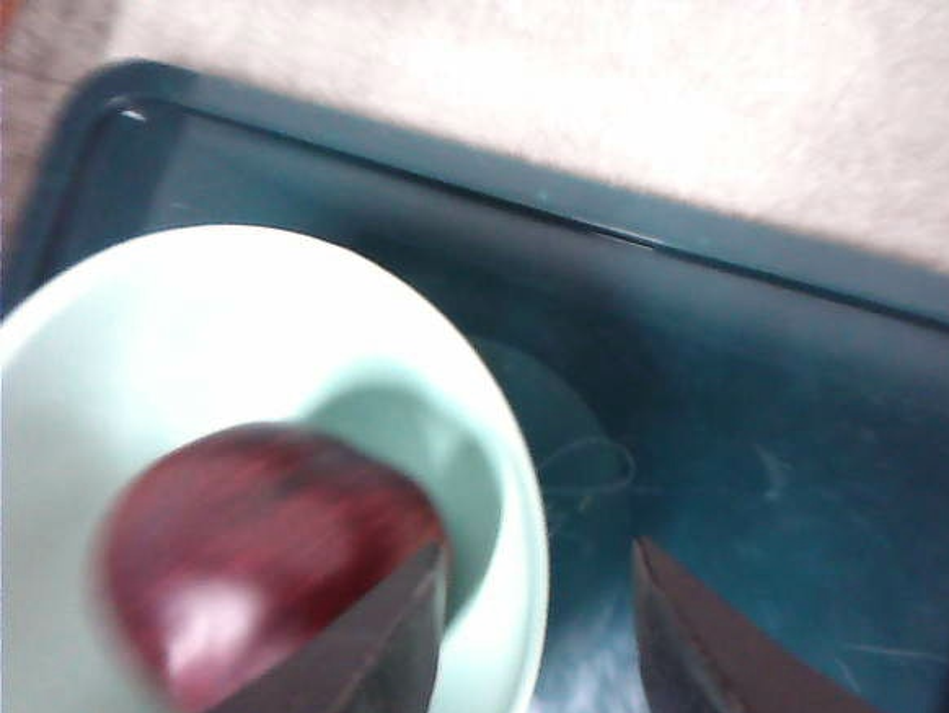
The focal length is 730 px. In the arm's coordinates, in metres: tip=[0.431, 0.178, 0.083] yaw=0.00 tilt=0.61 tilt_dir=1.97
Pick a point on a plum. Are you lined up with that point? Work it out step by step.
Plum: pixel (253, 557)
Spot straight below the gripper: (540, 566)
Error right in the picture ≈ -0.046 m
Error up in the picture ≈ 0.001 m
Picture right, in the arm's axes = (cos(yaw), sin(yaw)) = (cos(0.00), sin(0.00)) = (1.000, 0.000)
Picture up, in the arm's axes = (-sin(yaw), cos(yaw)) = (0.000, 1.000)
Move = error right * picture right + error up * picture up = -0.046 * (1.000, 0.000) + 0.001 * (0.000, 1.000) = (-0.046, 0.001) m
New position = tip + move = (0.431, 0.178) + (-0.046, 0.001) = (0.385, 0.179) m
Length of the move = sqrt((-0.046)^2 + 0.001^2) = 0.046 m
Lined up (within 0.02 m)? 0.046 >= 0.02, so no
